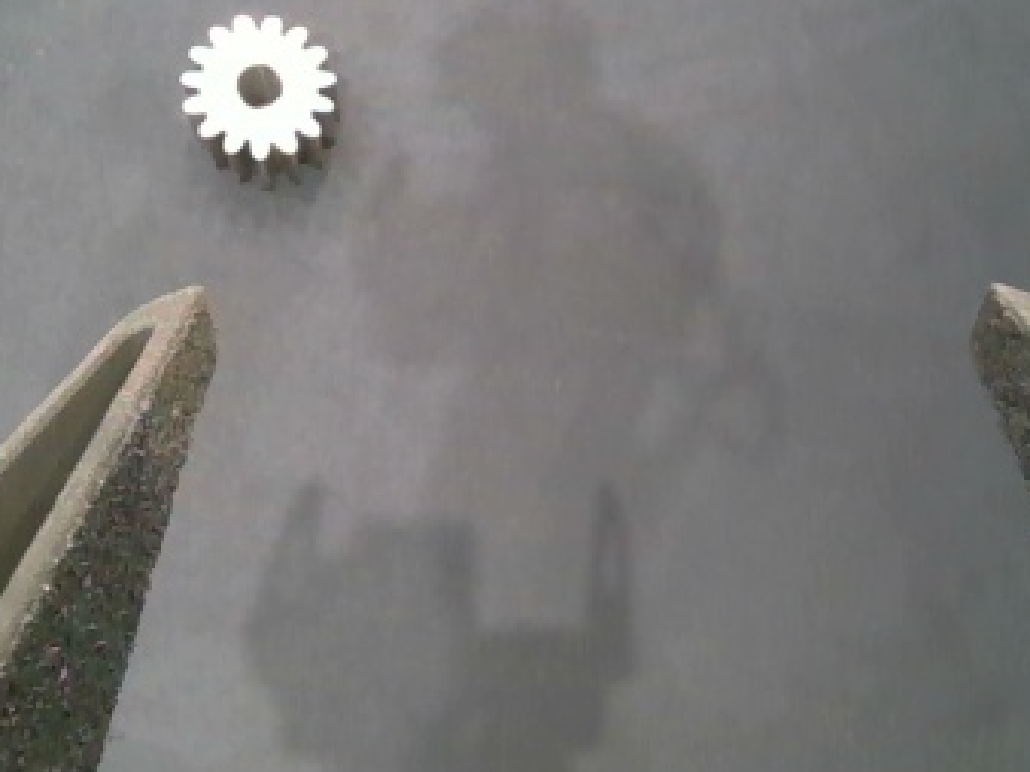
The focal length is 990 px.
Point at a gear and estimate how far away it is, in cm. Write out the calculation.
Location: (262, 104)
Edge pixels: (261, 22), (261, 174)
Apparent size = 174 − 22 = 152 px
Real size ≈ 5.2 cm
Distance = focal length × real size / apparent size = 990 × 5.2 / 152 = 33.9 cm
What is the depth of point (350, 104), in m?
0.363
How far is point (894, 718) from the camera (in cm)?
35.9
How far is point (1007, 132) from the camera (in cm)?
39.5
